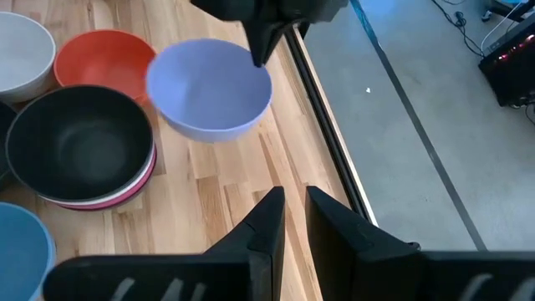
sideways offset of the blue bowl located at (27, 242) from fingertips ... Left: 331 mm
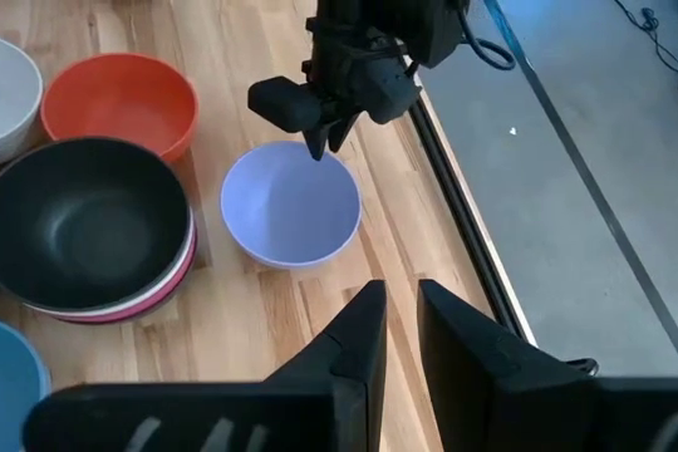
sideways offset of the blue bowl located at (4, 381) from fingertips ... Left: 331 mm
